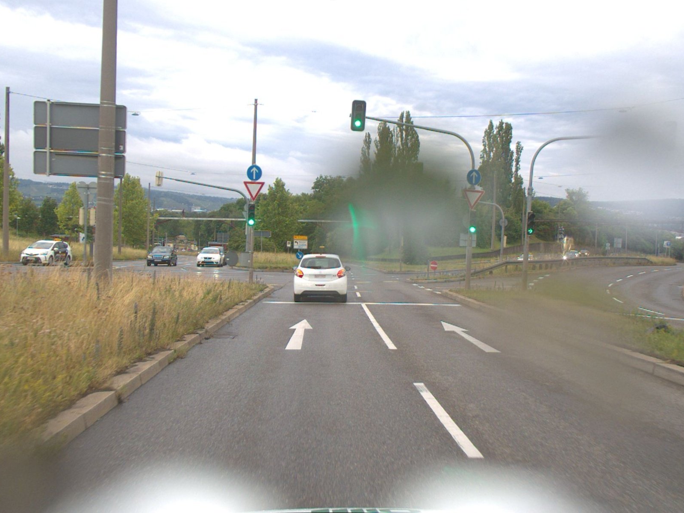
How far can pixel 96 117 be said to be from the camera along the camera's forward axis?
1525cm

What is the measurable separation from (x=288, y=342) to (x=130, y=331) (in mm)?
3291

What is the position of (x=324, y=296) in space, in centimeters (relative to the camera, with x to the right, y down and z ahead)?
(-54, 117, 2126)

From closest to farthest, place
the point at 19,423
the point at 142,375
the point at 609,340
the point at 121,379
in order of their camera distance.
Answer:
the point at 19,423
the point at 121,379
the point at 142,375
the point at 609,340

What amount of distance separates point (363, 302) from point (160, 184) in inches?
1186

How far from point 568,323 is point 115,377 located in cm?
969

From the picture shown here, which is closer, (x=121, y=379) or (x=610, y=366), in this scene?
(x=121, y=379)

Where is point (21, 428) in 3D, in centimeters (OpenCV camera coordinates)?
(-209, 107, 446)

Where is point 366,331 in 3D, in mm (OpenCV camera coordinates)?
(491, 1429, 13906)

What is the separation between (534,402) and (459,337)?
5628mm

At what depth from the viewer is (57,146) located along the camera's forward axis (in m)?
15.2

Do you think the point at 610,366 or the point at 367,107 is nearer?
the point at 610,366

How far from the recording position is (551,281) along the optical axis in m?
39.1

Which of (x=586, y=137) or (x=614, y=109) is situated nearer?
(x=586, y=137)

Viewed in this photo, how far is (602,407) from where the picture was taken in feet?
23.5

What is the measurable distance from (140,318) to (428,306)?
11.6 m

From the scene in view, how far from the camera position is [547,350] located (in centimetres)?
1129

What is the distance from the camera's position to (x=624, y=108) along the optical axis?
42.5 meters

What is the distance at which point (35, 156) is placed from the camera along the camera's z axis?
15.2 m

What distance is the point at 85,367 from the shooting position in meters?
7.34

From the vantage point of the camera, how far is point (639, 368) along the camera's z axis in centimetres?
969

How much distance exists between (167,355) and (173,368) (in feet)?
0.93

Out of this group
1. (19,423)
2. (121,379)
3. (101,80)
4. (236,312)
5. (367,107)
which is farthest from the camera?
(367,107)
